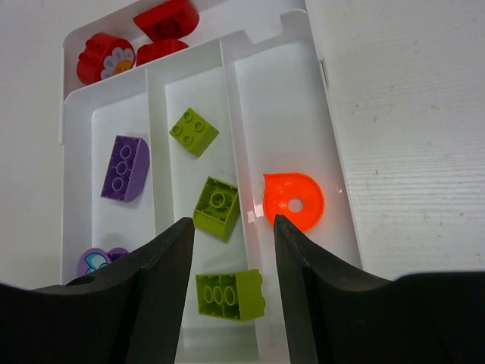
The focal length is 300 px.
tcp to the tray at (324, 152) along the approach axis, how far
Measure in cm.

9.9

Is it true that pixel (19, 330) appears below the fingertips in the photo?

yes

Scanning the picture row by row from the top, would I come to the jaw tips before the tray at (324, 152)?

no

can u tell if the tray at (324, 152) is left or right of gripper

right

